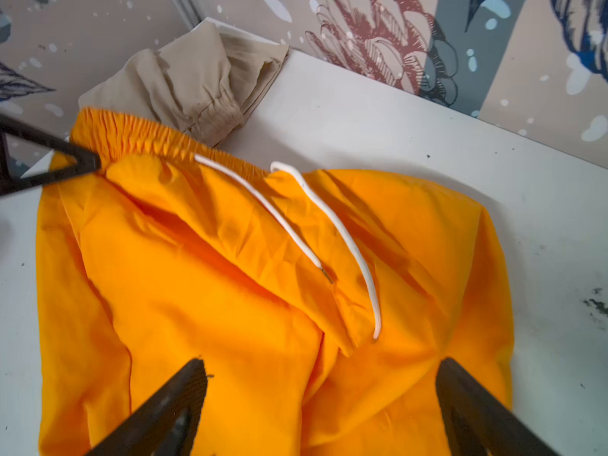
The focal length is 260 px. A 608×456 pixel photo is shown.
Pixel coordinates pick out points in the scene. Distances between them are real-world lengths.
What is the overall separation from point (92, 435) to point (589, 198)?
50.4cm

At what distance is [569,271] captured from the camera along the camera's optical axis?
22.5 centimetres

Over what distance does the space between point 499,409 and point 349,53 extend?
45.5cm

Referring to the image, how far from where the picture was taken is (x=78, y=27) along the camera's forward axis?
502mm

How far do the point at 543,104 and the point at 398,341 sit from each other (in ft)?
0.986

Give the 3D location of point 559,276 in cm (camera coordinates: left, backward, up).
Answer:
(-24.3, -22.5, -4.3)

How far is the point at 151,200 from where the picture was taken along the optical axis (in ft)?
0.752

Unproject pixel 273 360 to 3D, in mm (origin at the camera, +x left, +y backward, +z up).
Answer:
(24, -209, -99)

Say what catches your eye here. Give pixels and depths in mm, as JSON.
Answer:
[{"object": "beige shorts", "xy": [195, 86], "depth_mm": 370}]

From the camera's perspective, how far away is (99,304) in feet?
0.818

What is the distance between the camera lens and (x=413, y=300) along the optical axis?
0.187 m

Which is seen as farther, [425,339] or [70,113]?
[70,113]

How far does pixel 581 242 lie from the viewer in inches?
9.09

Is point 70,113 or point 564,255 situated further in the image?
point 70,113

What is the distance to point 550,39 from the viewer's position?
0.751 feet

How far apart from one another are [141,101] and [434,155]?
41.6 cm

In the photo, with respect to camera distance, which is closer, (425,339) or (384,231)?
(425,339)

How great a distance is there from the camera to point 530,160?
0.274 meters
